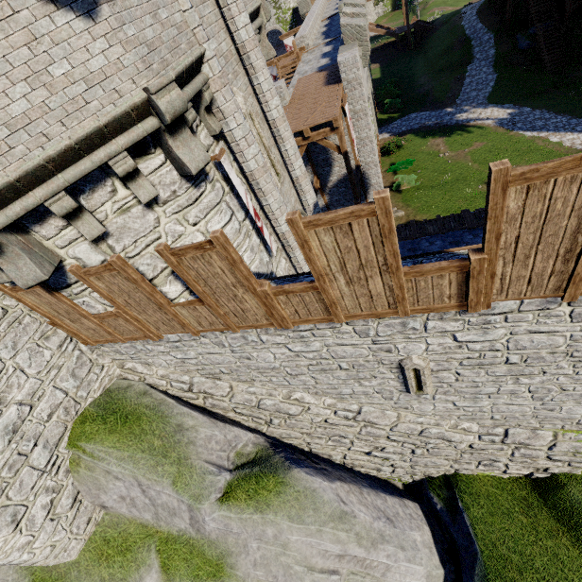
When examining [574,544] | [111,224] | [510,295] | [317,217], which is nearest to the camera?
[317,217]

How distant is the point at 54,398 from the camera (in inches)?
263

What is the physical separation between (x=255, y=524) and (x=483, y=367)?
240 inches

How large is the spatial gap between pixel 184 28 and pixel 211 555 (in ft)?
35.6

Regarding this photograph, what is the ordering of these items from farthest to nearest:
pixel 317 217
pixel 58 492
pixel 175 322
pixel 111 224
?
1. pixel 58 492
2. pixel 175 322
3. pixel 111 224
4. pixel 317 217

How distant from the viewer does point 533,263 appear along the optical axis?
3550 millimetres

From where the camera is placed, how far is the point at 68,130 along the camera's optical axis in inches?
160

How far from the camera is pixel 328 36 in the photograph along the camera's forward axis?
23883 millimetres

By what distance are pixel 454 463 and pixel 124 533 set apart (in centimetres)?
915

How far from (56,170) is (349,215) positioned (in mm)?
4166

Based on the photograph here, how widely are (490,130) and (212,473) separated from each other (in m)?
30.9

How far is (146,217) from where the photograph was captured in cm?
556

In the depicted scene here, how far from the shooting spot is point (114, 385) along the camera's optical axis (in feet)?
26.0

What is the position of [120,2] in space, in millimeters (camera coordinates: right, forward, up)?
(-2231, 3953, 3780)

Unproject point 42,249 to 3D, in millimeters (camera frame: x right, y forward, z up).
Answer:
(-3954, 4870, 656)

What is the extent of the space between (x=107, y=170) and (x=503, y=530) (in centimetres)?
1275

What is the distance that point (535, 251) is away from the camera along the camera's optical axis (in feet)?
11.2

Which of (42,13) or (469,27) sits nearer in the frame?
(42,13)

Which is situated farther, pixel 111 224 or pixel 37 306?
pixel 37 306

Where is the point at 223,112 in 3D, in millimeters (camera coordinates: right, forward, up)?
(-1398, 6258, 3695)

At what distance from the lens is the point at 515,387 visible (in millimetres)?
6003

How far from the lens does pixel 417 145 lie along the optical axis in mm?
27400

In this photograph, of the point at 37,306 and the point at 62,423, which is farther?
the point at 62,423
